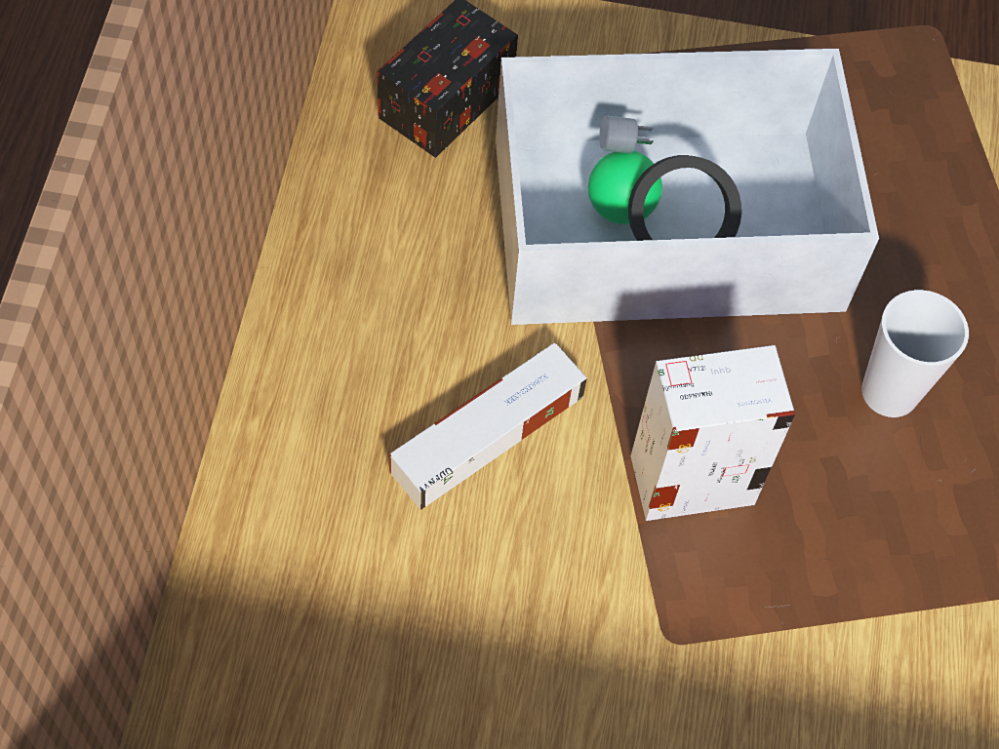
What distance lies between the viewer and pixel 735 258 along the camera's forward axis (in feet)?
4.55

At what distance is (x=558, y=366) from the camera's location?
1.40 metres

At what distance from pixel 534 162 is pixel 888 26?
1244mm

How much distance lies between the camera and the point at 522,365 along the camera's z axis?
1.40 m

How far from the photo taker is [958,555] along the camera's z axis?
1374 millimetres

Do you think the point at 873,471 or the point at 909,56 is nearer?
the point at 873,471

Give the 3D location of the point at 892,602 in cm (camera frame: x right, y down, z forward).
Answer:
(32.0, 18.6, 135.2)

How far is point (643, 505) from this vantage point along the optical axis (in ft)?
4.52

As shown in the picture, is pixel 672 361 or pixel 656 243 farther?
pixel 656 243

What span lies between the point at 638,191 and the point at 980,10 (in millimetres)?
1403

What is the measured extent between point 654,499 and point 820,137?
403 mm

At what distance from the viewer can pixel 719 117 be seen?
153.7 cm

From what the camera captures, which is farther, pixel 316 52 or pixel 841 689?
pixel 316 52

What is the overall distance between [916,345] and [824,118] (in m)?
0.23

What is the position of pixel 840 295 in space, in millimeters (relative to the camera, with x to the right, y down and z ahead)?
(299, -70, 1454)

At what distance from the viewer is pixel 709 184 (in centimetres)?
153.6

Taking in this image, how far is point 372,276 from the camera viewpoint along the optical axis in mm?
1476
